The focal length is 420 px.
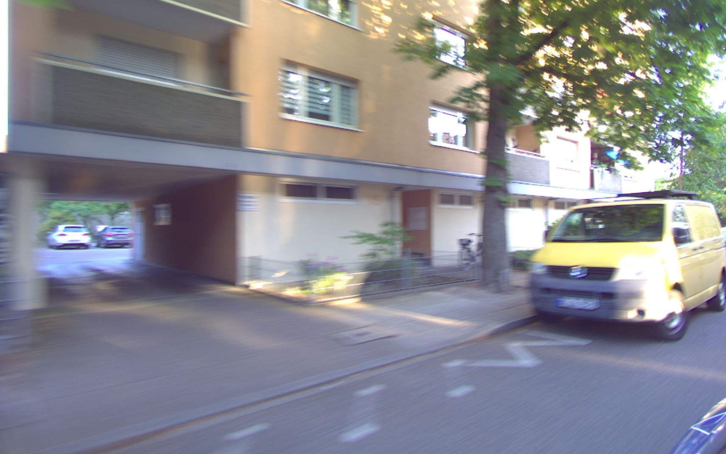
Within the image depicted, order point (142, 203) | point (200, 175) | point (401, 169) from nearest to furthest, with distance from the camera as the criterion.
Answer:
point (200, 175)
point (401, 169)
point (142, 203)

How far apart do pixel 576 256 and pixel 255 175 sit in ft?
22.7

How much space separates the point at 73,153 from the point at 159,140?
4.47 feet

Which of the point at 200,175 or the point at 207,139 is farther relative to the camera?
the point at 200,175

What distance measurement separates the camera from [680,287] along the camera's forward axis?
583 cm

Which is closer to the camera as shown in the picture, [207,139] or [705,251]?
[705,251]

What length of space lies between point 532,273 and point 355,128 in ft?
21.7

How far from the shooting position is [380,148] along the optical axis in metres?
12.2

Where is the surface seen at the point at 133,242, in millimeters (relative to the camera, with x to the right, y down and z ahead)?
(-10044, 637, 18555)

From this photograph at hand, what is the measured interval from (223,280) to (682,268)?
8977 millimetres

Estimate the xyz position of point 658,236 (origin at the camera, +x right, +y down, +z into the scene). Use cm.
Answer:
(407, 12, 581)

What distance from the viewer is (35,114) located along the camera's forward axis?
7164 millimetres

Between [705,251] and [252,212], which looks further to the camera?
[252,212]

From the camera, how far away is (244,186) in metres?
9.66

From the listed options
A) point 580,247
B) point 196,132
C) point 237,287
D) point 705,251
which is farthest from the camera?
point 237,287

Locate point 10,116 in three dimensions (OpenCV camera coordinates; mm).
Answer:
(-5808, -1750, 6952)

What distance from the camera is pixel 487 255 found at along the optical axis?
30.6 feet

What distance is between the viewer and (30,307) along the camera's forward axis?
23.6 feet

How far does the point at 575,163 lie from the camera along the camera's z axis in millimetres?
20499

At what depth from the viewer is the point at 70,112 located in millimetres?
7205

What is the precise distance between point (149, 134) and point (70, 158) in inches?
57.5

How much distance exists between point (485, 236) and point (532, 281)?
309cm

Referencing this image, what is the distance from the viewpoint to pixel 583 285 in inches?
225
